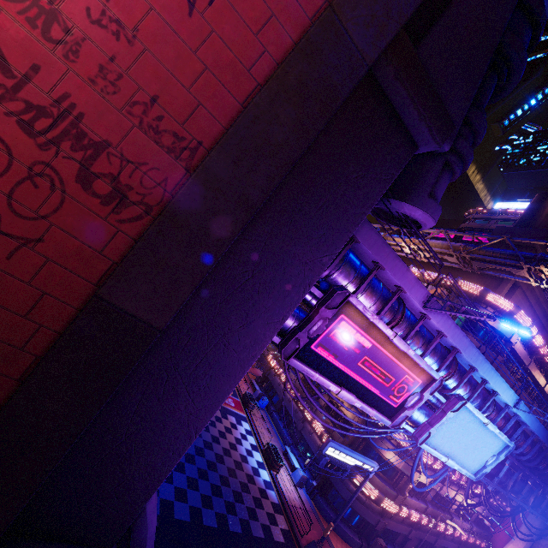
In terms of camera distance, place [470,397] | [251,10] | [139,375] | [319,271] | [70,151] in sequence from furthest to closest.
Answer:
[470,397] → [319,271] → [139,375] → [251,10] → [70,151]

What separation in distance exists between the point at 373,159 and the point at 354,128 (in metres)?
0.94

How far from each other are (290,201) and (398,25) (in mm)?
3826

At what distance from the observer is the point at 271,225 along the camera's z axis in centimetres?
646

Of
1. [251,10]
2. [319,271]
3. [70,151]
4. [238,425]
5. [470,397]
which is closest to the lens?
[70,151]

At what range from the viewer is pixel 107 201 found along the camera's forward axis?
4430 mm

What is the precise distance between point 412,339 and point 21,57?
13189 millimetres

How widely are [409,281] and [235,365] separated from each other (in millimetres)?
7037

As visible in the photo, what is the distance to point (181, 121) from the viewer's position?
4.55 m

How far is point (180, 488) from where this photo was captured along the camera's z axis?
15805mm

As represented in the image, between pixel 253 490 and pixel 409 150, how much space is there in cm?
2330

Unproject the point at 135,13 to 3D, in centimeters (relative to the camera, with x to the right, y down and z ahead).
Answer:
(-203, -383, 402)

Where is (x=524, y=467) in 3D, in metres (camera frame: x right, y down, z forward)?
(17.90, 13.86, 19.58)

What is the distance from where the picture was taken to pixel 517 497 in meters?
20.7

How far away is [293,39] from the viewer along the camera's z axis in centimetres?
489

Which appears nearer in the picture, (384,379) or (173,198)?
(173,198)

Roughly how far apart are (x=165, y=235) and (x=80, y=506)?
6.80 meters

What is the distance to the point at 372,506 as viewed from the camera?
72.0 ft

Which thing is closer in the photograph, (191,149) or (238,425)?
(191,149)

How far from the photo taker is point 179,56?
434 cm

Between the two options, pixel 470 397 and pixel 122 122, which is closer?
pixel 122 122

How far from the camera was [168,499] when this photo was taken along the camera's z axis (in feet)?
48.2

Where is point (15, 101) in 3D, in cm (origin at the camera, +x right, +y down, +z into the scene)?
(-356, -238, 378)
